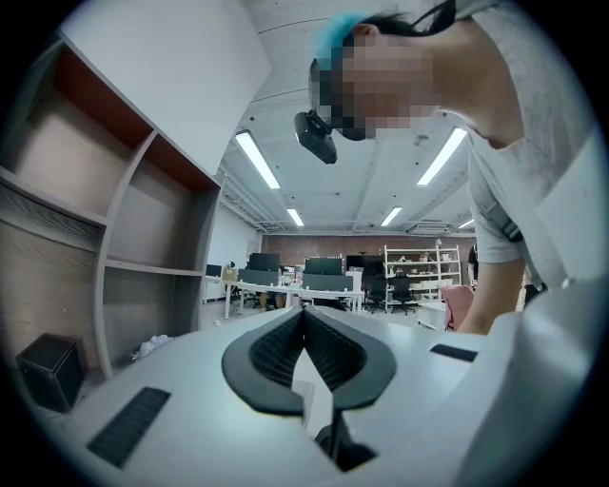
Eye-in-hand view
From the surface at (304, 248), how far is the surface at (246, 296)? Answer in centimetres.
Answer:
~249.4 centimetres
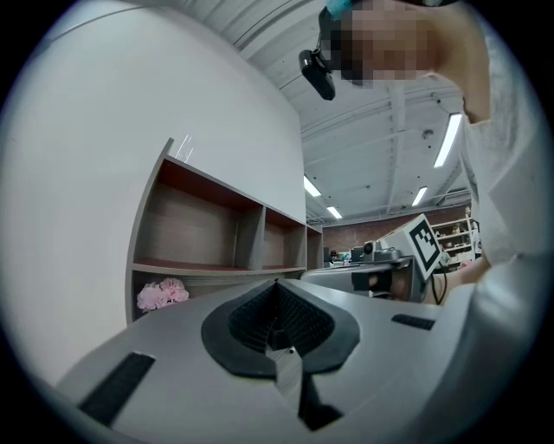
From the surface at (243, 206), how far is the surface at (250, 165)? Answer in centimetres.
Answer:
~29.1 centimetres
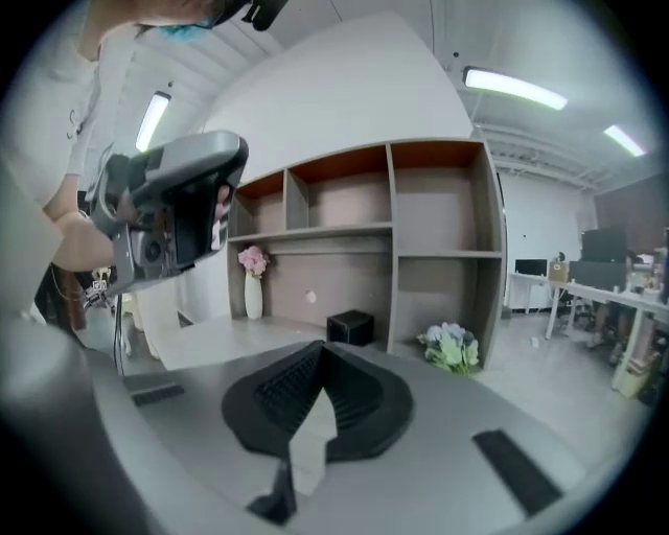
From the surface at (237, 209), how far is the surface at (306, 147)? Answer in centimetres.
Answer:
~39.9 centimetres
